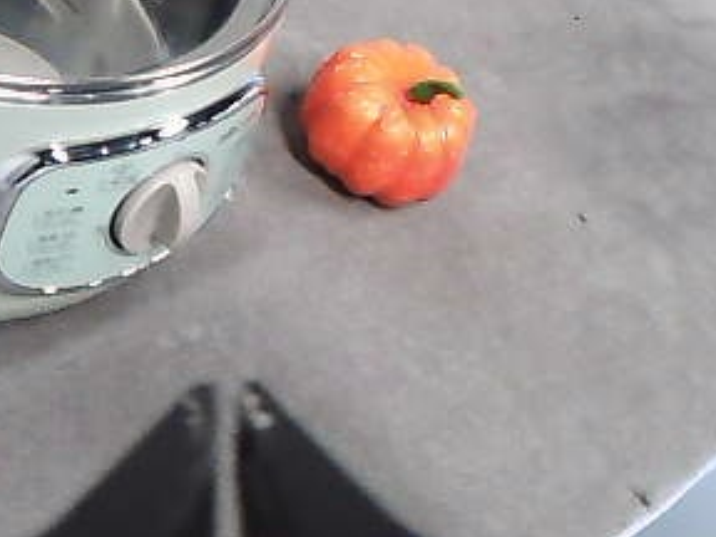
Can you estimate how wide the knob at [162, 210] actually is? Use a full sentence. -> The real-world width of the knob at [162, 210] is close to 38 mm.
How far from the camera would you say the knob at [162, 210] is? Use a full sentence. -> Looking through the camera, the knob at [162, 210] is about 380 mm away.
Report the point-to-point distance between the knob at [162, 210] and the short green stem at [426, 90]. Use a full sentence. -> The segment joining the knob at [162, 210] and the short green stem at [426, 90] has a length of 186 mm.
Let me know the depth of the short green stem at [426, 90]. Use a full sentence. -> The short green stem at [426, 90] is at a depth of 518 mm.
